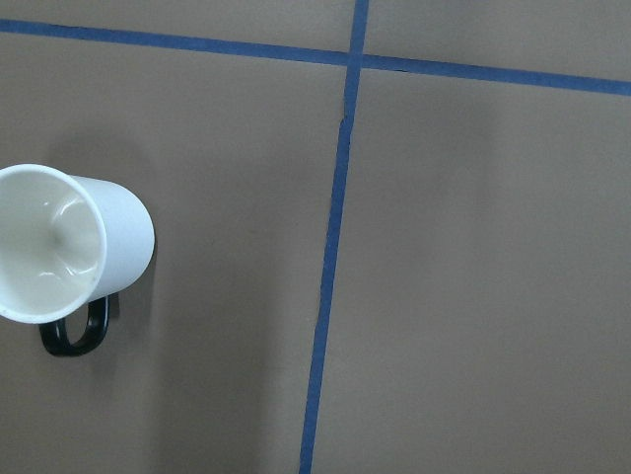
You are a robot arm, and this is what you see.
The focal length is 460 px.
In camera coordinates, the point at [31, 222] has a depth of 335 millimeters.
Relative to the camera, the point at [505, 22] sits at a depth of 341 millimeters.
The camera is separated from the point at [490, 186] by 348 millimeters.
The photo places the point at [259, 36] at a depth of 350 millimeters.
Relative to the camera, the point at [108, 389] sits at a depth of 371 millimeters.
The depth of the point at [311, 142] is 352 millimeters.
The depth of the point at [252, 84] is 352 millimeters.
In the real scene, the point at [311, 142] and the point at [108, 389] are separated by 257 millimeters, point to point.
